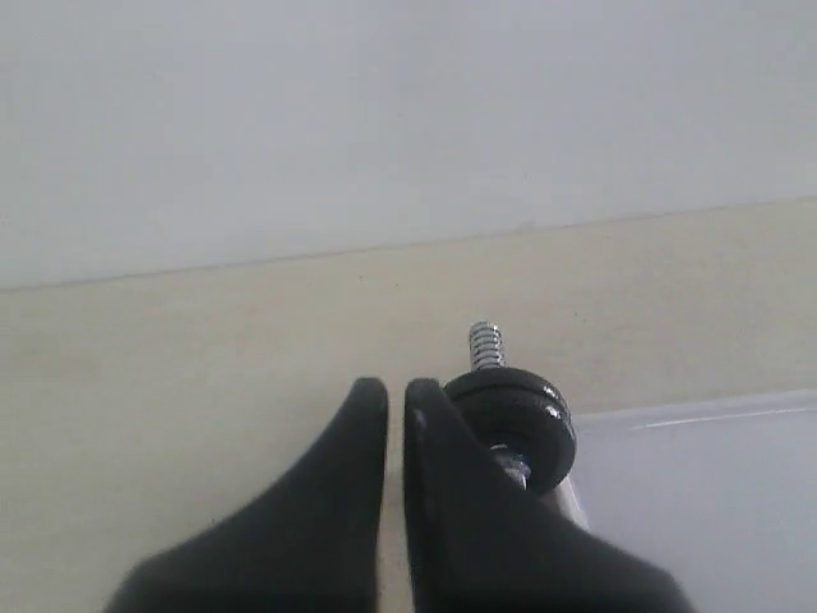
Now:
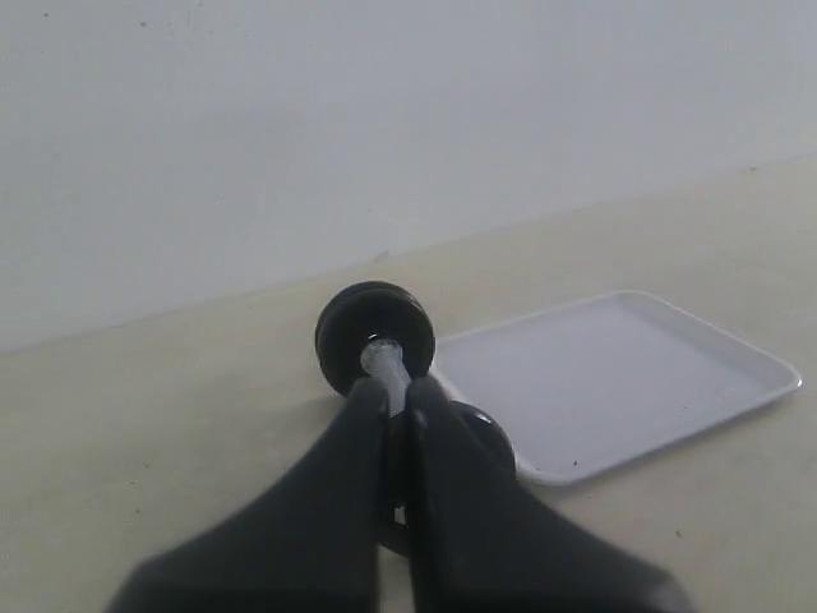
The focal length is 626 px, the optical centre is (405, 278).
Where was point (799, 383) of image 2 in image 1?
out of view
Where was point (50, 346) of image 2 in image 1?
[131, 305]
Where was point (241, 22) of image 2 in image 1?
out of view
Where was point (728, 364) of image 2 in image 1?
out of view
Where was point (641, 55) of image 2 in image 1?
out of view
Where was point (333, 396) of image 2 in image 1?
hidden
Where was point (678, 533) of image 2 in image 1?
out of view
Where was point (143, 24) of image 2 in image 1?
out of view
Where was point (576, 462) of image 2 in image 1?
out of view
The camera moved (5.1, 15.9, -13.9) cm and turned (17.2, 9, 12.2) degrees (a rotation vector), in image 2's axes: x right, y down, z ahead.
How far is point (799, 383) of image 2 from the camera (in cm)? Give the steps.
Same point in image 1: out of view, so can't triangulate
Estimated depth ≈ 43.7 cm
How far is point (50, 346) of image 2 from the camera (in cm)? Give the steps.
Same point in image 1: (131, 305)
Lens distortion: small
With the camera's turn undone = (131, 305) rotated by (-17.2, -9, -12.2) degrees = (12, 594)
Shift in y = 594 - 346 = 248 px
Pixels from centre = 594 - 278 = 316 px
Depth = (focal length · move down - pixels from centre · move ahead) / shift = (626 · 15.9 - 316 · (-13.9)) / 248 = (9953.4 - (-4392.4)) / 248 = 14345.8 / 248 = 57.8 cm
